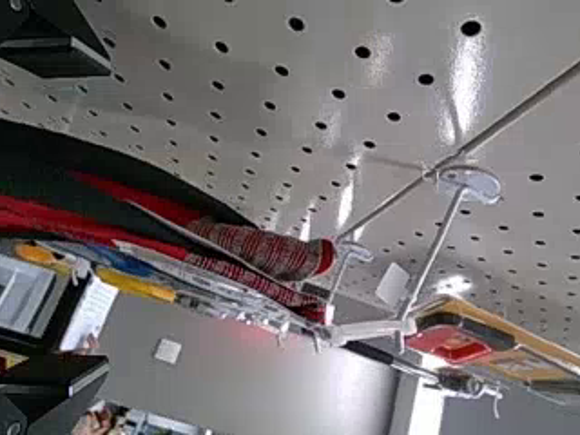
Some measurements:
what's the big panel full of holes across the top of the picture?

a white pegboard

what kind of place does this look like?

indoors, by a pegboard display

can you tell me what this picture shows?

a tilted view of a white pegboard with metal hooks holding some red and black items and a few other hanging things, with black gripper fingers at the left edge.

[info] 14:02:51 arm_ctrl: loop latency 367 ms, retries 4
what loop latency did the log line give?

the loop latency was 367 ms.

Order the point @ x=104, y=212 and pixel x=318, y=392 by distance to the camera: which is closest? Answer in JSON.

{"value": "point @ x=104, y=212"}

